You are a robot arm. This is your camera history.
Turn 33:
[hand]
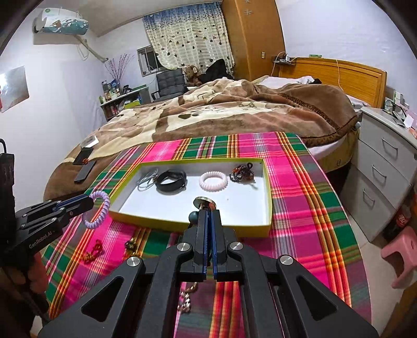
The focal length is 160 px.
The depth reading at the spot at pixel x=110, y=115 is 2.172 m.
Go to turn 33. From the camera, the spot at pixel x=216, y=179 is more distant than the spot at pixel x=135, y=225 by 0.064 m.
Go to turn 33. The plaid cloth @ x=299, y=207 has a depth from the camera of 0.223 m.
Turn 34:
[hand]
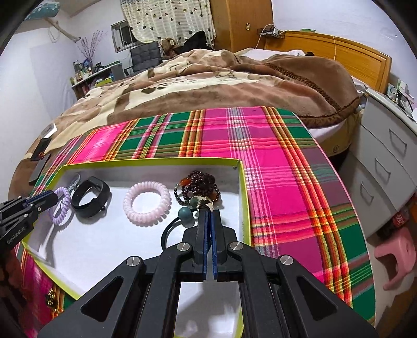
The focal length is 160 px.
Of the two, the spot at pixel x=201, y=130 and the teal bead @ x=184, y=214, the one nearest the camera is the teal bead @ x=184, y=214.
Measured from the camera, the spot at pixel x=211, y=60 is 0.921 m away.
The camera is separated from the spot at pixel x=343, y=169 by 0.575 m.
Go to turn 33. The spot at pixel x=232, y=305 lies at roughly 0.134 m from the camera.
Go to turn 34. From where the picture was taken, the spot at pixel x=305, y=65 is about 0.506 m away.
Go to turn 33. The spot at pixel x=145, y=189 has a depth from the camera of 0.328 m.
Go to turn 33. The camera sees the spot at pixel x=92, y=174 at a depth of 0.573 m.
